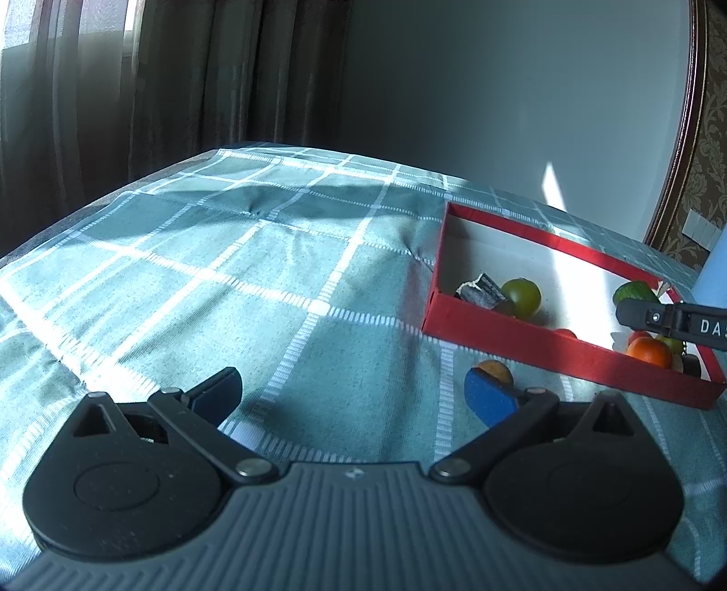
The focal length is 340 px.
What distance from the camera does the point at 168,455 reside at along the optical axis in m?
0.058

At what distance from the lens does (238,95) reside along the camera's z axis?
0.730 metres

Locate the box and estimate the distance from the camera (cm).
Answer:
(500,325), 18.9 cm

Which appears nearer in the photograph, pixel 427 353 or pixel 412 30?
pixel 427 353

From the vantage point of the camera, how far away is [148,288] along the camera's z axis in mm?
207

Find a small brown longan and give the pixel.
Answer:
(493, 371)

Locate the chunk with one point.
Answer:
(634, 291)

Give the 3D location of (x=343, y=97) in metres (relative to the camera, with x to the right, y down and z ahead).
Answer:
(-0.043, -0.731, 1.154)

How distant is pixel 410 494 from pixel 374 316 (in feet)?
0.555

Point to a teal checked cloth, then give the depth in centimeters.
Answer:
[205,282], 22.4 centimeters

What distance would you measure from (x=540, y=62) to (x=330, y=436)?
1.187m

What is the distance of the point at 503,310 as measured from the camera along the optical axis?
19.8 centimetres

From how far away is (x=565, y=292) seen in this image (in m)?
0.289

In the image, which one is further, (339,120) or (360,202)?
(339,120)

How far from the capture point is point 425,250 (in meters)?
0.310

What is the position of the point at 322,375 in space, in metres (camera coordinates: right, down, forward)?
(-0.017, 0.046, 0.175)

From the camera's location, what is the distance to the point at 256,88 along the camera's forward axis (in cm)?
82.4

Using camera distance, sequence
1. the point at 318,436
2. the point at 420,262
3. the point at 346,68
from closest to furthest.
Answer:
the point at 318,436, the point at 420,262, the point at 346,68

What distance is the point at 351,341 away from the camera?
0.657 ft

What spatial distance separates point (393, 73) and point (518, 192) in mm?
605

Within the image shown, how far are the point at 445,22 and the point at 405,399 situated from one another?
4.004 ft
